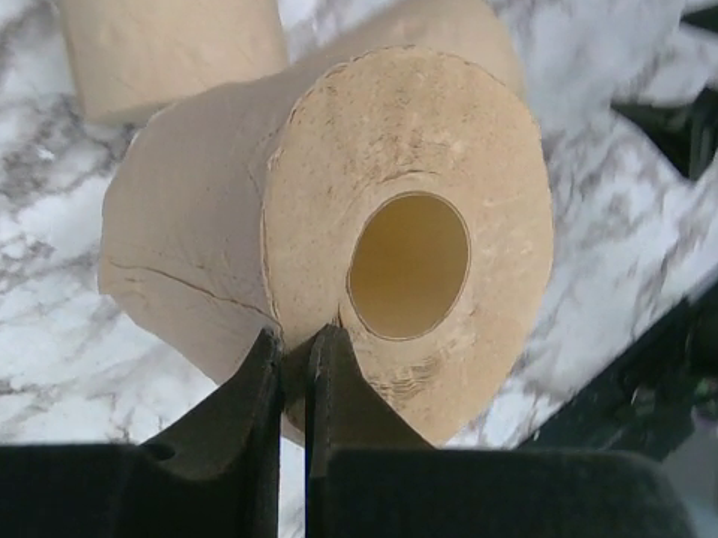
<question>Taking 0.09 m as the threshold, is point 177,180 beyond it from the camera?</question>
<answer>yes</answer>
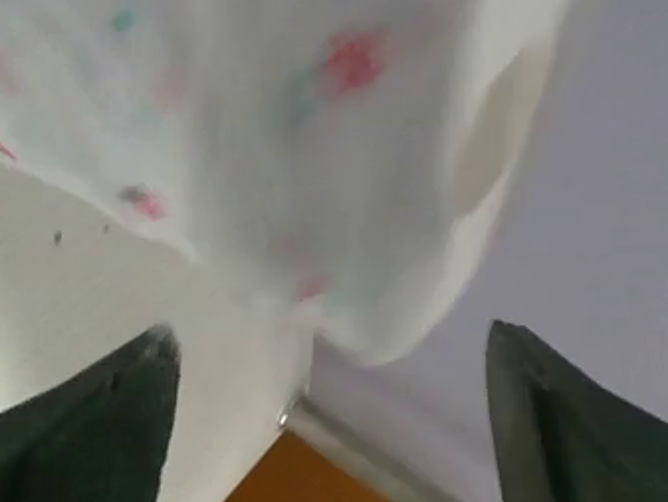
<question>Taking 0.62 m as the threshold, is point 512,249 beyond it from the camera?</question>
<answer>no</answer>
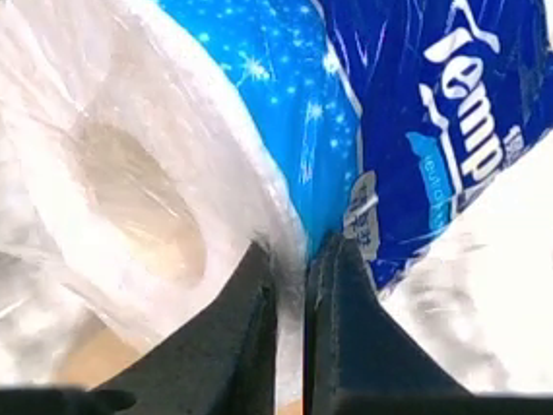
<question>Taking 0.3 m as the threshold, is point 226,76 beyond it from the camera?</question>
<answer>no</answer>
